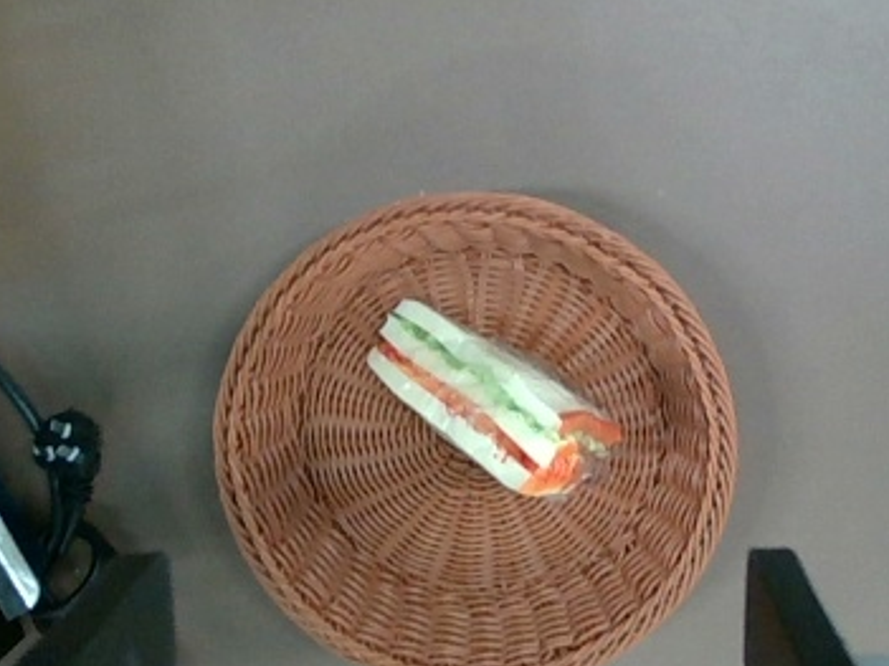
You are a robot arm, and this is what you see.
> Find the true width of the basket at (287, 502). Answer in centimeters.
29.1
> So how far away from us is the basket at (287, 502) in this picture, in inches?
22.7
